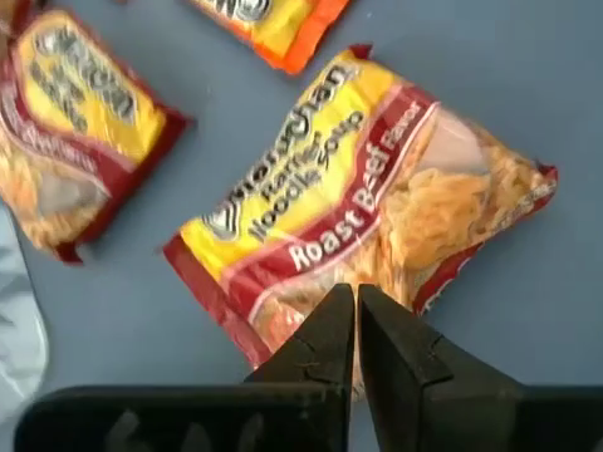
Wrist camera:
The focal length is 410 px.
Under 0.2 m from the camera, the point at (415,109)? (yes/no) yes
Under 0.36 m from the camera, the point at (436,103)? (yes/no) yes
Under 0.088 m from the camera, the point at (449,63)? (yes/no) no
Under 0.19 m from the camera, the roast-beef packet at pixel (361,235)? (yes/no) yes
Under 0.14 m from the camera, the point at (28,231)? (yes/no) no
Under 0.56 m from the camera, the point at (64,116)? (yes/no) yes
